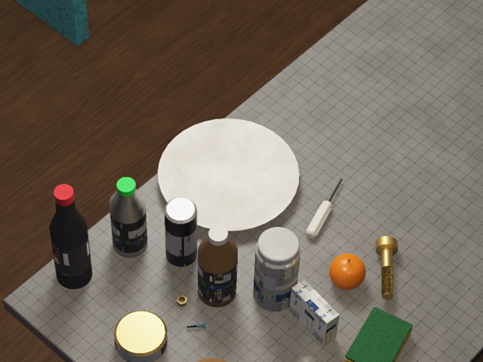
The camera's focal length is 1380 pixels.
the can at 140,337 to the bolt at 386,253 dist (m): 0.44
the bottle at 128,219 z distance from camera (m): 2.24
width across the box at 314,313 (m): 0.10
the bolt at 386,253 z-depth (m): 2.31
